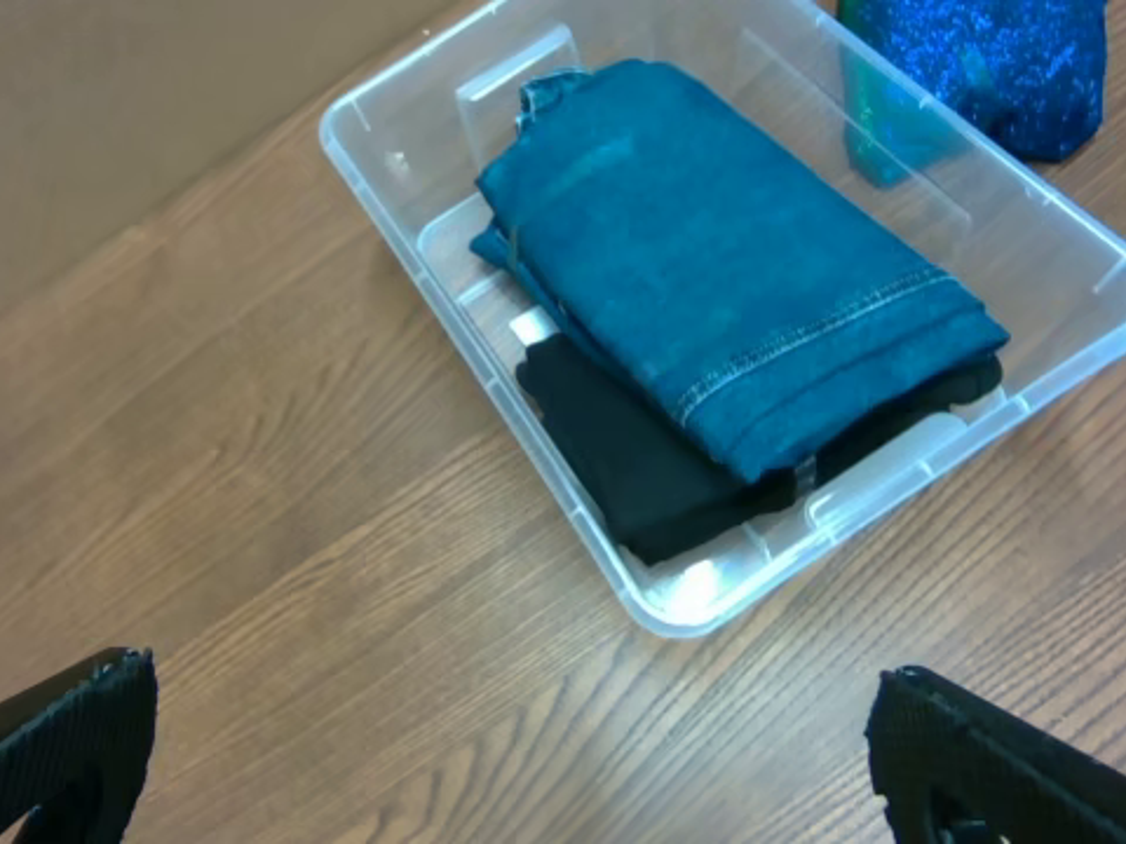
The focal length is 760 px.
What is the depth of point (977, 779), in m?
0.075
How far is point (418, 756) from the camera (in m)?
0.453
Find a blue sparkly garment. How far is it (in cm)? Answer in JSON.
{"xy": [1002, 57], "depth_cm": 48.8}
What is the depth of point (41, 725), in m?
0.073
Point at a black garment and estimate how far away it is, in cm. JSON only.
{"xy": [669, 495], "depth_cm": 40.6}
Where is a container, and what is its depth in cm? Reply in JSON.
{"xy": [414, 130], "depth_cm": 51.1}
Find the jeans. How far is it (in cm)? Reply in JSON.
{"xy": [711, 270], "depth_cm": 42.6}
